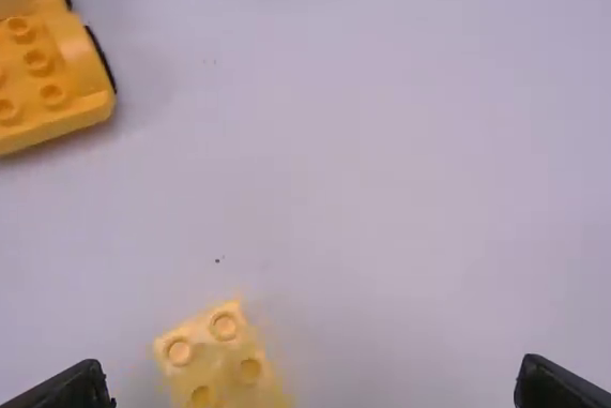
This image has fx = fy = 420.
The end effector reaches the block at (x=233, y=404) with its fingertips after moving 1.0 inches left, 1.3 inches down and 0.9 inches forward.
